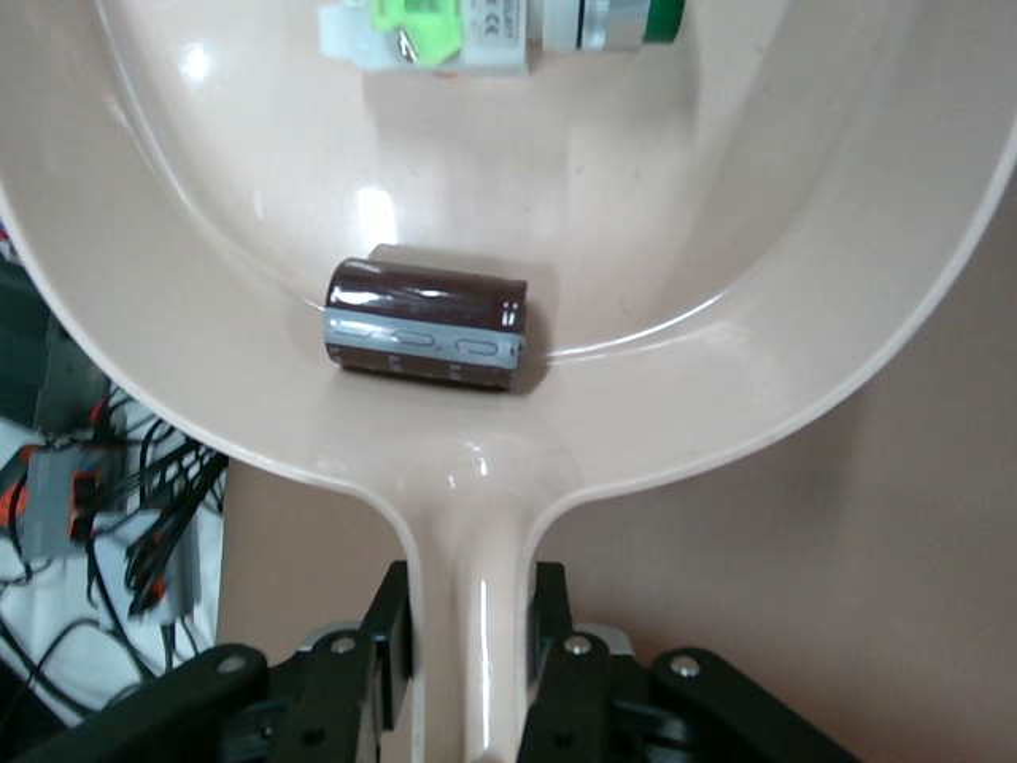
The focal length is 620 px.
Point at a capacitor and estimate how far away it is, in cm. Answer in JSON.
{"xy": [425, 323], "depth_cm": 15.8}
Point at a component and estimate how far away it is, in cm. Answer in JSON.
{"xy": [491, 24], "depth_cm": 14.5}
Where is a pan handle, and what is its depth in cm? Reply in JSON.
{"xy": [479, 635], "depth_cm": 13.5}
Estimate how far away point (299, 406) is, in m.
0.153
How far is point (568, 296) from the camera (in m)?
0.172
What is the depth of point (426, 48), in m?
0.148
